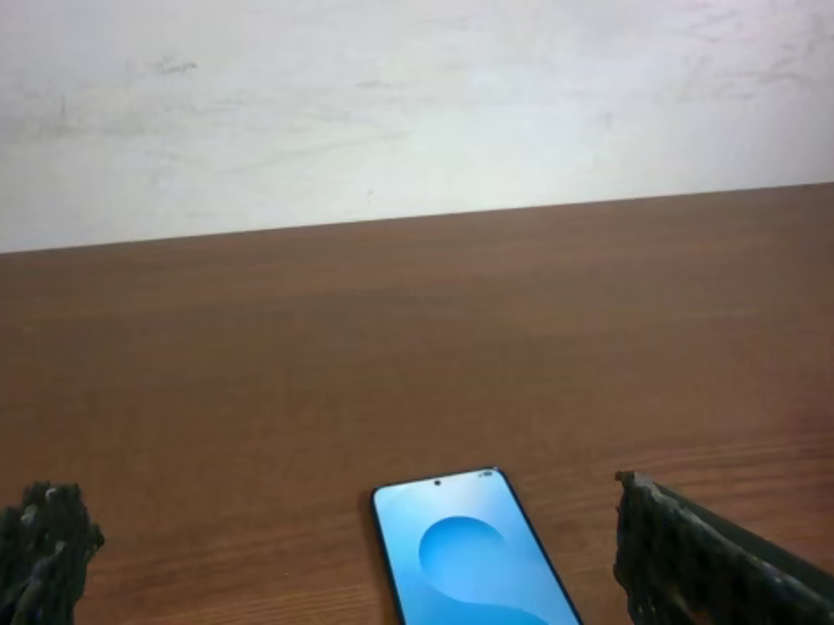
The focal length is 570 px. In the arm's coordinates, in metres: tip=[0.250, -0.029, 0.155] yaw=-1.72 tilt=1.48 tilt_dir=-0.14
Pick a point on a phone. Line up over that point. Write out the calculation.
Phone: pixel (473, 575)
Going straight down, the gripper lands: below the picture
Error right in the picture ≈ 0.053 m
Error up in the picture ≈ 0.100 m
Picture right, in the arm's axes = (cos(yaw), sin(yaw)) = (cos(-1.72), sin(-1.72)) = (-0.149, -0.989)
Picture up, in the arm's axes = (-sin(yaw), cos(yaw)) = (0.989, -0.149)
Move = error right · picture right + error up · picture up = 0.053 · (-0.149, -0.989) + 0.100 · (0.989, -0.149) = (0.091, -0.067) m
New position = tip + move = (0.250, -0.029) + (0.091, -0.067) = (0.341, -0.096) m
Distance to move = √(0.091² + (-0.067)²) = 0.113 m
Already lined up (within 0.02 m)? 0.113 ≥ 0.02, so no
